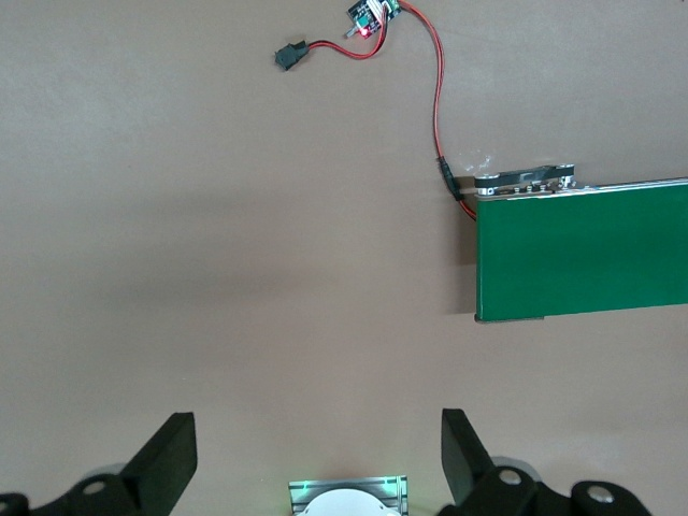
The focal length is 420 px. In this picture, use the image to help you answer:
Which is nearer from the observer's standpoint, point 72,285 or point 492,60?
point 492,60

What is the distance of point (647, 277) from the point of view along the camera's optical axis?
49.0 cm

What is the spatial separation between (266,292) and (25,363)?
0.382 m

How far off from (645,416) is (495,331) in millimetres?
292

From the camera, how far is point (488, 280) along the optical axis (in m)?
0.495

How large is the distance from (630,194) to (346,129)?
0.330 metres

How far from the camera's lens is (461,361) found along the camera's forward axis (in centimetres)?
61.1

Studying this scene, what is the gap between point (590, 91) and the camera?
0.488 m

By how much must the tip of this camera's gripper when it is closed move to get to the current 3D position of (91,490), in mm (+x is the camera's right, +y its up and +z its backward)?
(-52, 7, 63)

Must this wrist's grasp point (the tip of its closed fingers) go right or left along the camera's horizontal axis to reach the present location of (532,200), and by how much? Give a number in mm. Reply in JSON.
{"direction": "right", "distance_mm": 217}

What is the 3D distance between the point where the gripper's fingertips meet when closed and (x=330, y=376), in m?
0.468

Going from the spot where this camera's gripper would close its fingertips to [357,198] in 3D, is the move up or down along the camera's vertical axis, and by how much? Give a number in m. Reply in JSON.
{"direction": "up", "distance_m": 0.144}

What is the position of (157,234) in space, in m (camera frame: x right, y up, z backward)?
(-0.250, 0.037, -0.547)

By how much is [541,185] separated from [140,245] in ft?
1.666

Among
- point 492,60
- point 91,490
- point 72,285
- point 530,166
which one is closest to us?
point 91,490

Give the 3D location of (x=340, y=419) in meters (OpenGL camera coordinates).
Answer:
(-0.011, -0.244, -0.645)

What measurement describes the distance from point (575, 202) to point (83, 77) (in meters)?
0.585

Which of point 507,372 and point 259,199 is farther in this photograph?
point 507,372

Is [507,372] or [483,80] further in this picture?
[507,372]

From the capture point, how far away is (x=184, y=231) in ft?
1.792

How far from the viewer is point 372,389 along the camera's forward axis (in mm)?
627

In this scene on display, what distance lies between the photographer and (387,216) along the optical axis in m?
0.539

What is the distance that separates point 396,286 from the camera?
1.873 feet

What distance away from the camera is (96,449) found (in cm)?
66.5

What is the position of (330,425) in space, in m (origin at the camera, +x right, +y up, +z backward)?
(-0.026, -0.254, -0.649)

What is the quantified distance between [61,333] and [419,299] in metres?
0.515

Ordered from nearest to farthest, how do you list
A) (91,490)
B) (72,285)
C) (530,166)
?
(91,490)
(530,166)
(72,285)
